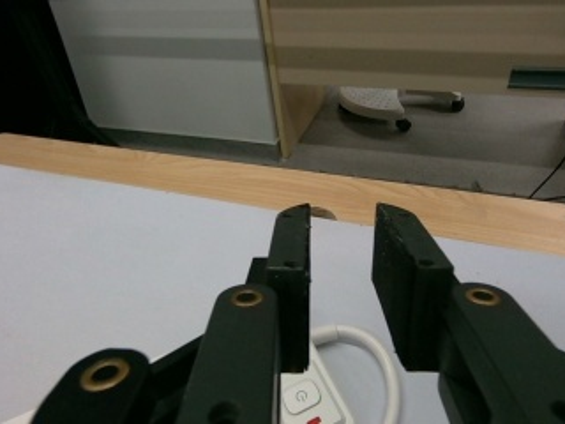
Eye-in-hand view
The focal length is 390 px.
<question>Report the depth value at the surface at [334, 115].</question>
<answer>roughly 75.8 in</answer>
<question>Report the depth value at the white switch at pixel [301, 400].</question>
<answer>roughly 7.5 in</answer>
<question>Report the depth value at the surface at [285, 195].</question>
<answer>roughly 16.1 in</answer>
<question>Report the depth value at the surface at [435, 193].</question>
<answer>roughly 15.0 in</answer>
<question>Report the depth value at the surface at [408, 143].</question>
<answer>roughly 64.3 in</answer>
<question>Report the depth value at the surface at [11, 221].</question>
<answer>roughly 15.4 in</answer>
